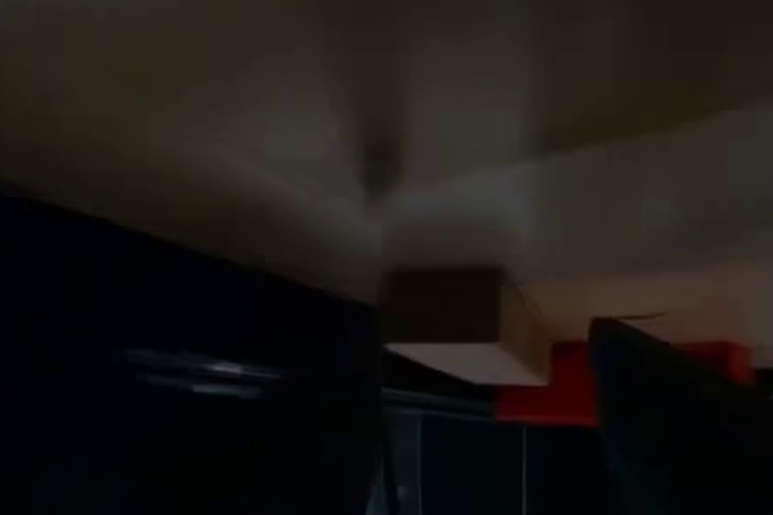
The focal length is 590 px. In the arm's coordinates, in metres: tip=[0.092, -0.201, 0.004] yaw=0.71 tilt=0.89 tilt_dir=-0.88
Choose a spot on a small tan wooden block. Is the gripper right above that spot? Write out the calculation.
Small tan wooden block: pixel (461, 322)
Going straight down, the gripper lands at: (497, 321)
Gap right in the image ≈ -0.007 m
Gap up in the image ≈ -0.005 m
Image right, in the arm's axes = (cos(yaw), sin(yaw)) = (cos(0.71), sin(0.71)) = (0.758, 0.652)
Image up, in the arm's axes = (-sin(yaw), cos(yaw)) = (-0.652, 0.758)
Move = gap right · image right + gap up · image up = -0.007 · (0.758, 0.652) + (-0.005) · (-0.652, 0.758) = (-0.002, -0.008) m
New position = tip + move = (0.092, -0.201) + (-0.002, -0.008) = (0.090, -0.209) m
Distance to move = √((-0.002)² + (-0.008)²) = 0.008 m
Lined up (within 0.02 m)? 0.008 < 0.02, so yes
